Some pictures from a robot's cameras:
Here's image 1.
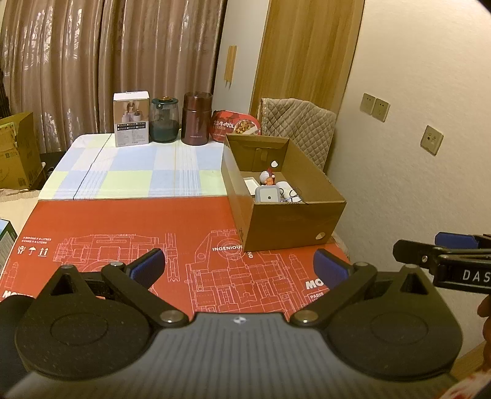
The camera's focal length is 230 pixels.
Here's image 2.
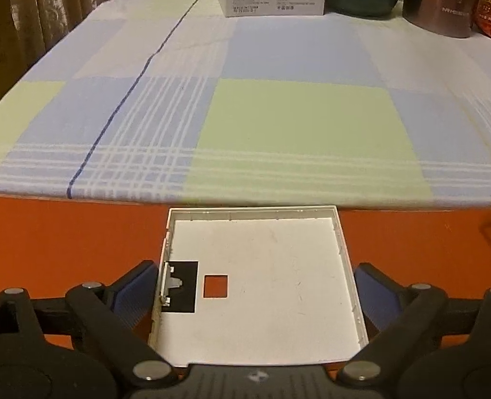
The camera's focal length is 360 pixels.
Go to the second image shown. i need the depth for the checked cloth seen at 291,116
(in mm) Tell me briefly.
252 mm, roughly.
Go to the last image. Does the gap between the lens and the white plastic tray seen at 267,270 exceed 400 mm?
nope
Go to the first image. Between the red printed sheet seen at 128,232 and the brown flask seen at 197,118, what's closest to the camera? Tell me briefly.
The red printed sheet is closer to the camera.
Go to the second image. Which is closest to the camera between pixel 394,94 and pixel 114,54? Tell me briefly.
That would be pixel 394,94.
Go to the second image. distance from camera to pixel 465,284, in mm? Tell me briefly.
Depth: 155 mm.
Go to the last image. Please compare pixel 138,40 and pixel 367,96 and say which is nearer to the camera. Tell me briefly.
The nearer one is pixel 367,96.
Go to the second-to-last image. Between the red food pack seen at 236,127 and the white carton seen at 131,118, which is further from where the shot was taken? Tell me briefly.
The farther one is the red food pack.
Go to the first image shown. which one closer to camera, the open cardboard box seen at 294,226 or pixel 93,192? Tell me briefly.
Should be the open cardboard box seen at 294,226.
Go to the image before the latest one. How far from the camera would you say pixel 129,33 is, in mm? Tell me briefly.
Close to 1168 mm.
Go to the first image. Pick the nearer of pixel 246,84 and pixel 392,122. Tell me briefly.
Closer: pixel 392,122
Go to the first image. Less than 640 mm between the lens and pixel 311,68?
nope
